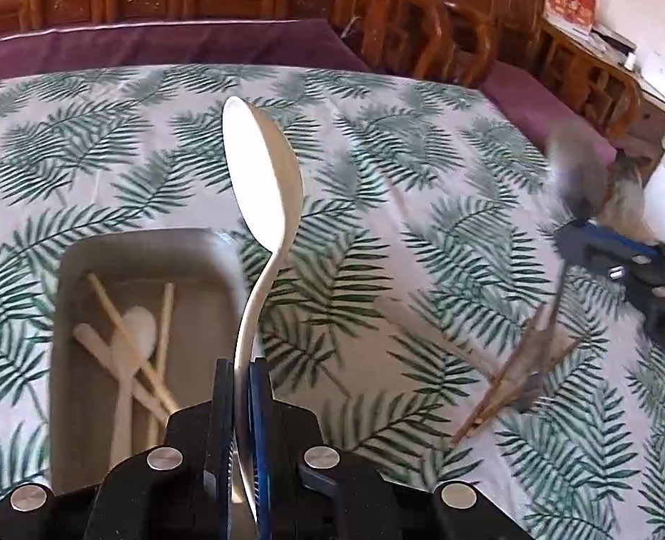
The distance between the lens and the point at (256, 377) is 10.8 cm.
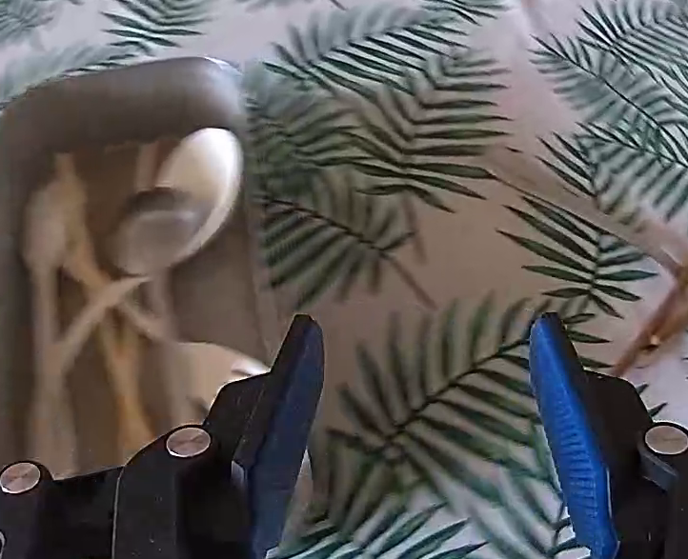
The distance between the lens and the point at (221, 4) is 34.8 cm.
